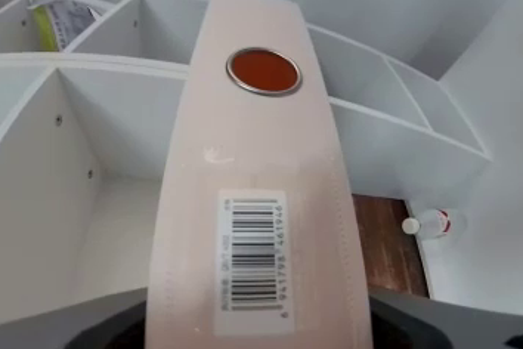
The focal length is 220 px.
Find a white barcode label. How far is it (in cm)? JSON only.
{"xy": [253, 274], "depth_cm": 7.3}
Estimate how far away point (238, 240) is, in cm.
7.8
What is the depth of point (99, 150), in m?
0.314
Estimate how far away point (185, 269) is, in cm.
7.2
